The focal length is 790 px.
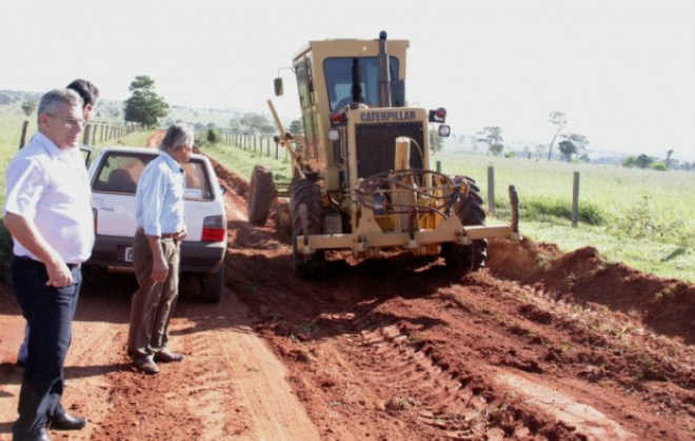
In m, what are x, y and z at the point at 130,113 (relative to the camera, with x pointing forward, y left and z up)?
(72.62, 20.01, 9.88)

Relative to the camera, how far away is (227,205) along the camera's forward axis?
18.3 m

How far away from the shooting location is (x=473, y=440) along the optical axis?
16.7 feet

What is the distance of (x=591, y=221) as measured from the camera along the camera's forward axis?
61.4ft

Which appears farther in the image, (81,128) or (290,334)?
(290,334)

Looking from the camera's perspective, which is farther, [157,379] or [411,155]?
[411,155]

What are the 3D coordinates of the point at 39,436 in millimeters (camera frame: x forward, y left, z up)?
(4402, 1718, -1204)

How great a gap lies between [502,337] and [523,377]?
1225 mm

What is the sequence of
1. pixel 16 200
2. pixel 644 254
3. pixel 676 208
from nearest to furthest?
1. pixel 16 200
2. pixel 644 254
3. pixel 676 208

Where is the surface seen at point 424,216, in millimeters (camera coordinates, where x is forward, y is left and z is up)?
(10062, -987, 54)

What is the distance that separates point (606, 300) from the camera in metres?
8.91

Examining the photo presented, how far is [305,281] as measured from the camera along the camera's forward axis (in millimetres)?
10234

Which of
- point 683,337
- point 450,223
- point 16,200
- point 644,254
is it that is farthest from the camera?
point 644,254

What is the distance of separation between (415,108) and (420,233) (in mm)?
1822

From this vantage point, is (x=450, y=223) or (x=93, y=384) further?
(x=450, y=223)

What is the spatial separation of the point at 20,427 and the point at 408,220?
572 centimetres

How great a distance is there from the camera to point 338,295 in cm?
955

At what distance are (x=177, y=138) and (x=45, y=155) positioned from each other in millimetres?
1763

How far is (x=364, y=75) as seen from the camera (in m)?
11.2

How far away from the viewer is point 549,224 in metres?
15.6

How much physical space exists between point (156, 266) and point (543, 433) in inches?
115

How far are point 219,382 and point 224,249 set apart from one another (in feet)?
7.94

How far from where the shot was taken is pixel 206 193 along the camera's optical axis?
27.5 feet
